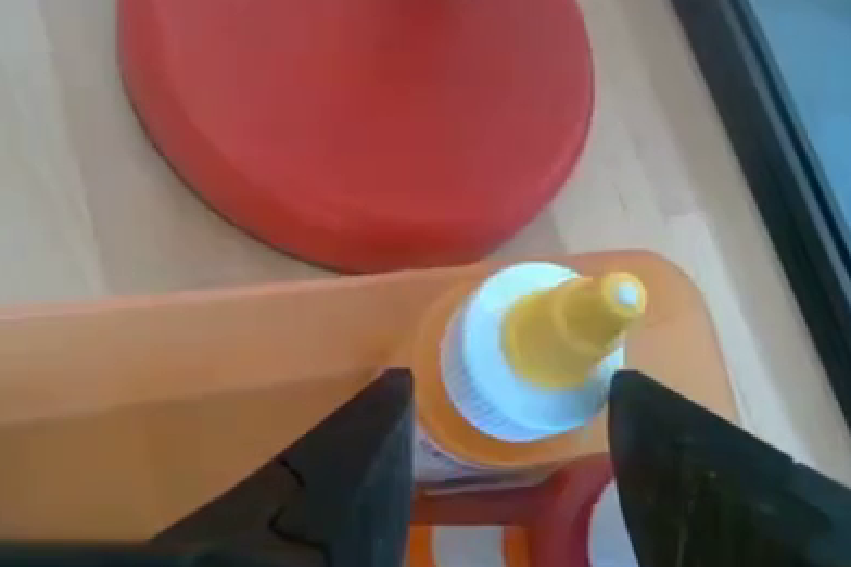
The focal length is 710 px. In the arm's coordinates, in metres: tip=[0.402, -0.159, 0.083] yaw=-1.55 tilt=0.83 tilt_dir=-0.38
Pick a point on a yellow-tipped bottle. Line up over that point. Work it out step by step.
Yellow-tipped bottle: at (515, 372)
Where the gripper would land: (515, 423)
Error right in the image ~ -0.003 m
Error up in the image ~ 0.007 m
Image right, in the arm's axes = (cos(yaw), sin(yaw)) = (cos(-1.55), sin(-1.55)) = (0.021, -1.000)
Image up, in the arm's axes = (-sin(yaw), cos(yaw)) = (1.000, 0.021)
Move = error right * image right + error up * image up = -0.003 * (0.021, -1.000) + 0.007 * (1.000, 0.021) = (0.007, 0.003) m
Target = tip + move = (0.402, -0.159) + (0.007, 0.003) = (0.409, -0.156) m
Distance to move = sqrt(0.007**2 + 0.003**2) = 0.008 m
Lined up before the move (within 0.02 m)? 0.008 < 0.02, so yes
